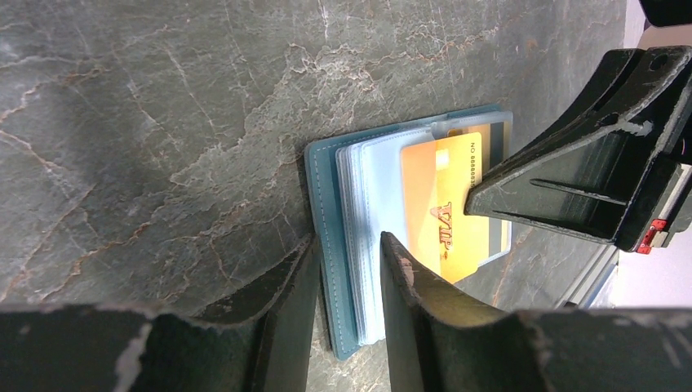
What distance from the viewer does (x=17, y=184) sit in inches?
3.51

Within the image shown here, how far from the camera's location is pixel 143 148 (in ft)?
0.35

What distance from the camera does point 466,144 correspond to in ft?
0.61

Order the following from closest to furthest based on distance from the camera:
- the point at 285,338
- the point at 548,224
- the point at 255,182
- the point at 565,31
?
the point at 285,338 < the point at 255,182 < the point at 548,224 < the point at 565,31

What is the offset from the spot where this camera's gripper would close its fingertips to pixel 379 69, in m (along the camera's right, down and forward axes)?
(0.015, -0.078, 0.015)

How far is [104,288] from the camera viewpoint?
105 mm

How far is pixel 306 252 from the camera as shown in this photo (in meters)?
0.12

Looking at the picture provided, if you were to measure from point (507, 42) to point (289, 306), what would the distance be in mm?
239

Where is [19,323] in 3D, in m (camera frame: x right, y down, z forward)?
(-0.031, 0.012, 0.033)

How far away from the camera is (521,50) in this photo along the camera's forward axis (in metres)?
0.25

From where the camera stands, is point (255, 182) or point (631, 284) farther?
point (631, 284)

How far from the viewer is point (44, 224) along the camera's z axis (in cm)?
9.4

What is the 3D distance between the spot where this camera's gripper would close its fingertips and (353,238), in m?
0.004

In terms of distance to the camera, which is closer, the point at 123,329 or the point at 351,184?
the point at 123,329

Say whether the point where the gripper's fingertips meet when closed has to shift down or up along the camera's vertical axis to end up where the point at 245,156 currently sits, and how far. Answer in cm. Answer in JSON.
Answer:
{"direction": "up", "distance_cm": 3.3}

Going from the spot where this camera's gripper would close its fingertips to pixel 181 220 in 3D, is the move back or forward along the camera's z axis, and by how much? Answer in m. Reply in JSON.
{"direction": "back", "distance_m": 0.033}

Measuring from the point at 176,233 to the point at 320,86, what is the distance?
78 millimetres

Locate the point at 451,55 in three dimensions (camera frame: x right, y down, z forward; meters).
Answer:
(0.057, -0.080, 0.200)

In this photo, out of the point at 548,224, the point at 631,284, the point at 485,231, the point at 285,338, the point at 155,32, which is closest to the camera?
the point at 285,338

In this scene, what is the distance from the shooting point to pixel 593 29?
34.6 cm

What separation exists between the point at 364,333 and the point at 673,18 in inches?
9.09

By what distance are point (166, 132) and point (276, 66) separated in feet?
0.15

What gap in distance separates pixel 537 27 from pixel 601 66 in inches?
3.38

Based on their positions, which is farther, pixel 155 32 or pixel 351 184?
pixel 351 184

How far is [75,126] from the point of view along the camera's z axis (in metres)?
0.10

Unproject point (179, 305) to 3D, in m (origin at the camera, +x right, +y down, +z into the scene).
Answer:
(-0.059, 0.037, 0.119)

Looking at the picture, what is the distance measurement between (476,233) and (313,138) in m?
0.12
